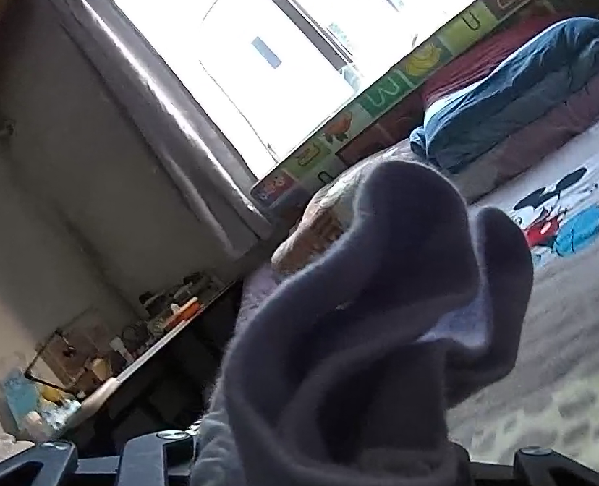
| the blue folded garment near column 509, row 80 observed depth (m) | 1.10 |
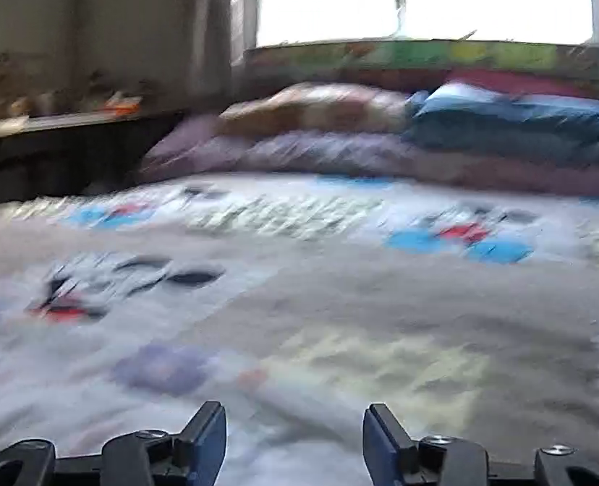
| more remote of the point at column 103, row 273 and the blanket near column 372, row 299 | point at column 103, row 273 |
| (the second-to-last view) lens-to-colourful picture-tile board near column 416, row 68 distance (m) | 1.53 |
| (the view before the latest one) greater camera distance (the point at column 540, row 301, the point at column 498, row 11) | point at column 498, row 11 |
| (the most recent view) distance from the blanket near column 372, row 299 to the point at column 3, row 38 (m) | 2.02 |
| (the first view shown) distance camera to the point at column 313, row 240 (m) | 1.48 |
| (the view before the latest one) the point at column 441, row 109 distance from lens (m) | 1.26 |
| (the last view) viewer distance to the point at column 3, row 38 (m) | 1.80 |
